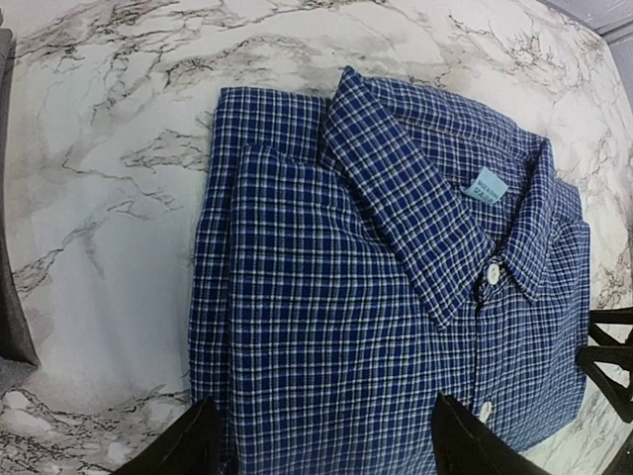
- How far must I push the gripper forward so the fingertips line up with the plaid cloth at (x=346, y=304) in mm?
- 49 millimetres
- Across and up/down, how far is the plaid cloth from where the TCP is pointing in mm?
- 9 millimetres to the right, then 9 millimetres up
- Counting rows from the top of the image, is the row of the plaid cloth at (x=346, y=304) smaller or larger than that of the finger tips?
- smaller
